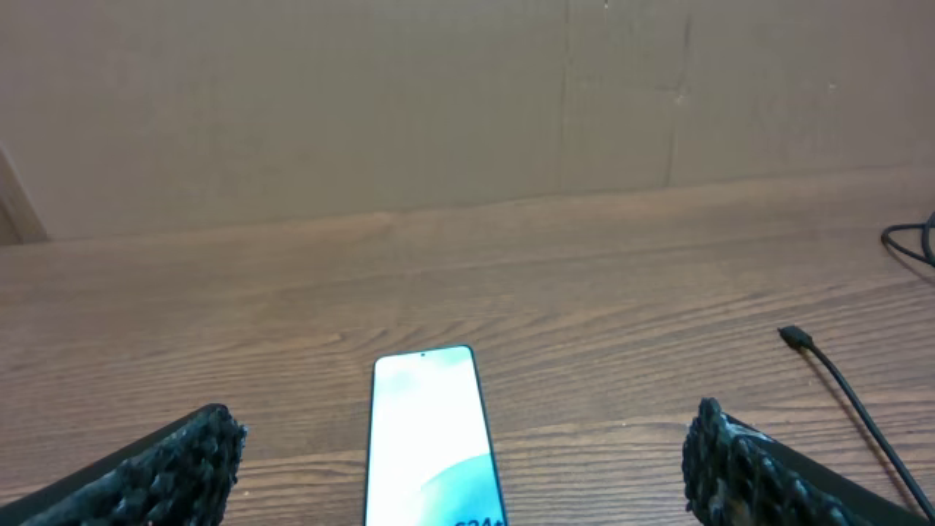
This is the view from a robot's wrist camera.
Query: Estimate how far the smartphone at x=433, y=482 sits to the left or right of the gripper tips. [cm] Return JSON. Positive means right.
Result: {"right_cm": -1.9}
Query: Give the vertical distance between the gripper's pointing direction and the smartphone in the hand-mounted camera view. [cm] Return JSON. Use signs: + is down.
Result: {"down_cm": 15.5}
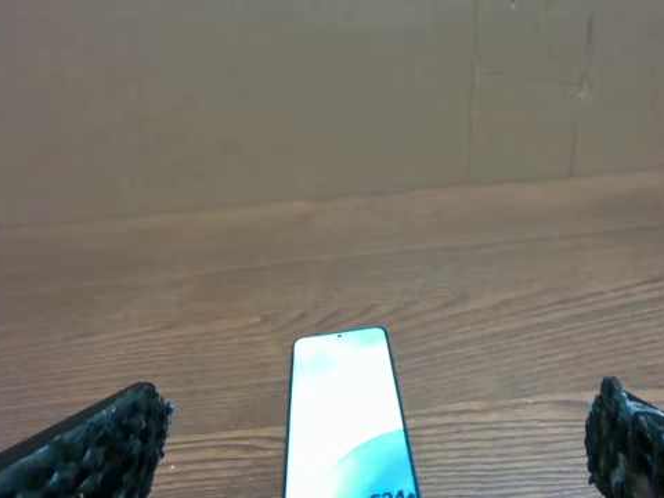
Query: Estimate how far the smartphone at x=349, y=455 sits to the left or right of the gripper tips. [cm] Return JSON. Use signs: + is right.
Result: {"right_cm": -1.9}
Query: Give the vertical distance between the gripper's pointing direction and the smartphone in the hand-mounted camera view. [cm] Return JSON. Use signs: + is down.
Result: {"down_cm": 15.5}
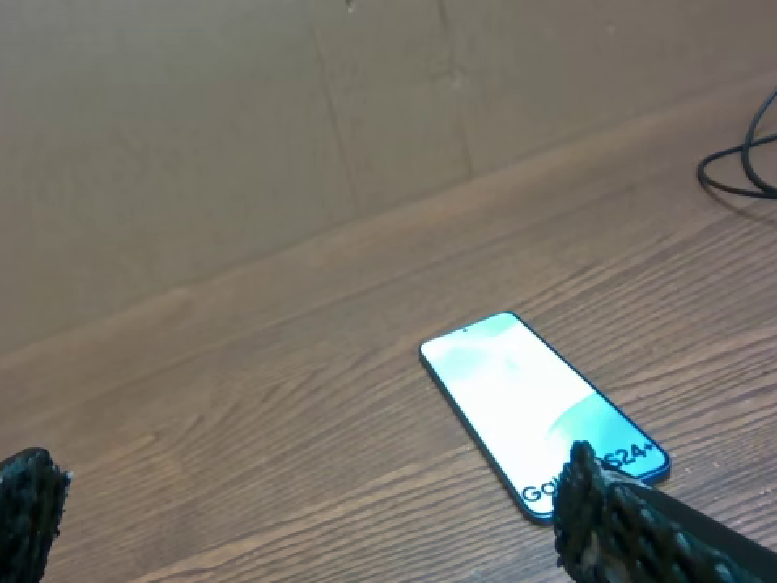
Query: Estimate how far the phone sits to the left or right of the gripper tips. [cm] Return JSON. Use signs: + is right.
Result: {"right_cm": 12.7}
